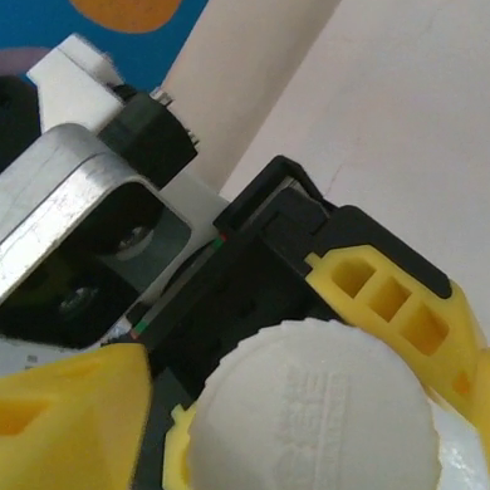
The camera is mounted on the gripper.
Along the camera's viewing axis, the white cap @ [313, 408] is 8 cm out.
